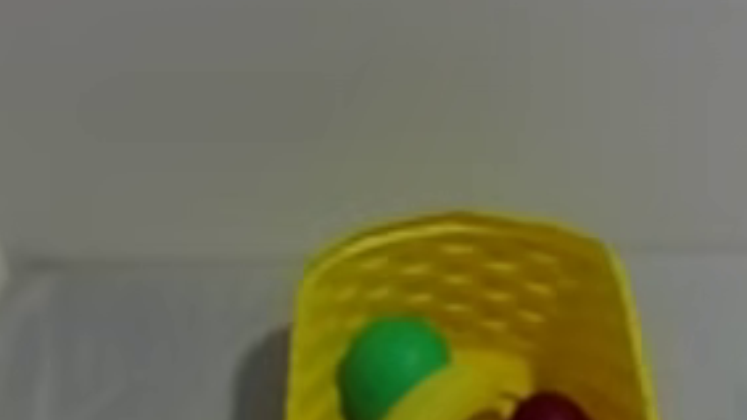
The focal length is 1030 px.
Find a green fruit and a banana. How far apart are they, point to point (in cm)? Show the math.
Green fruit: at (397, 352), depth ≈ 61.2 cm
Banana: at (465, 389), depth ≈ 59.2 cm
Gap across the image ≈ 4.4 cm
Depth gap = 61.2 - 59.2 = 2.0 cm
Distance = √(gap across the image² + depth gap²) = √(4.4² + 2.0²) = 4.8 cm
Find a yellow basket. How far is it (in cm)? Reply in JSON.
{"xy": [516, 283], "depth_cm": 65.1}
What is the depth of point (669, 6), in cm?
61.4
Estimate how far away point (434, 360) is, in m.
0.610
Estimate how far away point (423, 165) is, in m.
0.720
